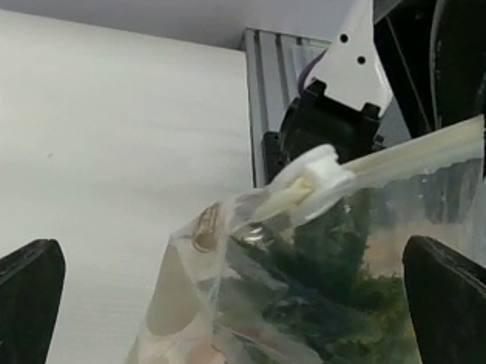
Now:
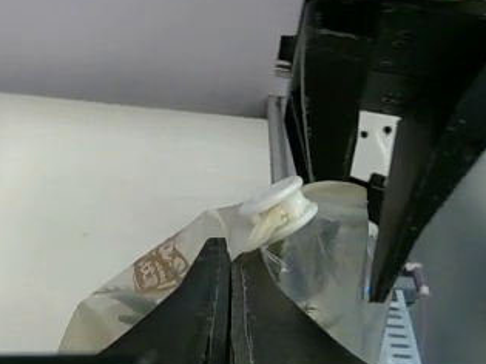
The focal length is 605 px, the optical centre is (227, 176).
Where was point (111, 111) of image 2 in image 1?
[79, 30]
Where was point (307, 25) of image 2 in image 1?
moved
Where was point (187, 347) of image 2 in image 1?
on the gripper
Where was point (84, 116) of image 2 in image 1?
[49, 33]
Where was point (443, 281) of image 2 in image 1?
hidden
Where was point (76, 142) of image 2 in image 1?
[40, 59]
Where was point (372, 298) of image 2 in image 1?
moved
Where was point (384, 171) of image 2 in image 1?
[382, 97]
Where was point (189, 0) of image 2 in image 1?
out of view
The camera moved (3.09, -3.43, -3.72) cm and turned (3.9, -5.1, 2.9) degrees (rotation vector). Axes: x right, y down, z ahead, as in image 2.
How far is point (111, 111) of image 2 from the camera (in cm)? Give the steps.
Match in image 1: (79, 30)
Lens distortion: small
With the camera's turn undone = (79, 30) rotated by (-3.9, 5.1, -2.9) degrees = (131, 81)
Disparity in y = 81 - 111 = -30 px
Pixels from centre = 81 - 176 = -95 px
Depth = (focal length * move down - pixels from centre * move ahead) / disparity = (605 * (-3.43) - (-95) * (-3.72)) / (-30) = (-2075.15 - 353.4) / (-30) = -2428.55 / (-30) = 81.0 cm
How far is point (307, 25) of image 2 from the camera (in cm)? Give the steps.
Match in image 1: it moved, so can't triangulate
Depth ≈ 18.3 cm
